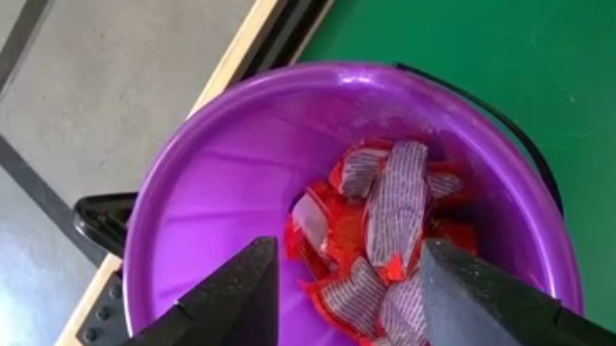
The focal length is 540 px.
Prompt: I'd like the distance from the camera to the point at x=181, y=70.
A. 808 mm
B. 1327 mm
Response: B

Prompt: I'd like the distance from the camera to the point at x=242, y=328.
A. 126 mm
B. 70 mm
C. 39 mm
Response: B

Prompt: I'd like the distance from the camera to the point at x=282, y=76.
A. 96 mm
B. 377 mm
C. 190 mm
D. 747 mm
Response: C

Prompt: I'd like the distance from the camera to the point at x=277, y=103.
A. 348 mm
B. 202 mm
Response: B

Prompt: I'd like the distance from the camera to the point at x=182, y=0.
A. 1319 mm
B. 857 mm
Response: A

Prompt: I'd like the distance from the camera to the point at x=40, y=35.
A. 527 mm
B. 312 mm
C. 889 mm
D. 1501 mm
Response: D

